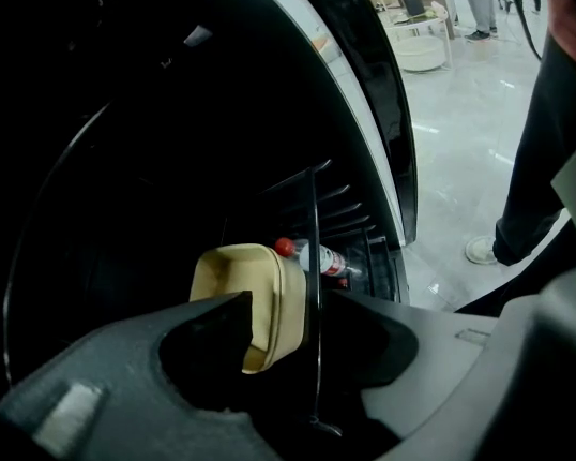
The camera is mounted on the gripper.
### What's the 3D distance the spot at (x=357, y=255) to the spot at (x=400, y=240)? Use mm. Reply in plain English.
From the spot at (x=357, y=255) to the spot at (x=400, y=240) it is 219 mm.

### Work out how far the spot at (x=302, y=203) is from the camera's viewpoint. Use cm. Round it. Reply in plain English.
The depth of the spot at (x=302, y=203) is 29 cm.

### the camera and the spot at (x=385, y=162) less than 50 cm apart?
Yes.

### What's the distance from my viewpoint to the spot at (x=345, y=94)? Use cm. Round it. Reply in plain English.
Seen from the camera, the spot at (x=345, y=94) lies at a depth of 13 cm.

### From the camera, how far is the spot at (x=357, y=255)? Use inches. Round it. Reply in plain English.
Looking through the camera, the spot at (x=357, y=255) is about 22 in away.

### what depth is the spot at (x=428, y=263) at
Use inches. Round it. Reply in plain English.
The depth of the spot at (x=428, y=263) is 23 in.

